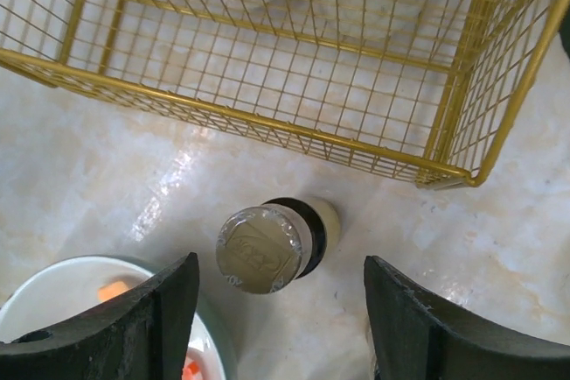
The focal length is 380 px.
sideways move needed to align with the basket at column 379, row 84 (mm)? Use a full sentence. The lateral shift required before the jaws line up with the basket at column 379, row 84 is 65 millimetres to the right.
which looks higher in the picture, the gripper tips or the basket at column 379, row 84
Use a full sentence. In the picture, the basket at column 379, row 84 appears higher than the gripper tips.
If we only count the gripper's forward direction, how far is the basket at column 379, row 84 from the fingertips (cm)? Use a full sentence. Along the tool axis, the basket at column 379, row 84 sits beyond the tool tip by 15.3 centimetres.
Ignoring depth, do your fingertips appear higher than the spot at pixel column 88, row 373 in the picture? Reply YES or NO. YES.
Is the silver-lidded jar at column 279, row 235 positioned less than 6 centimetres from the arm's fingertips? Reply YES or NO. YES
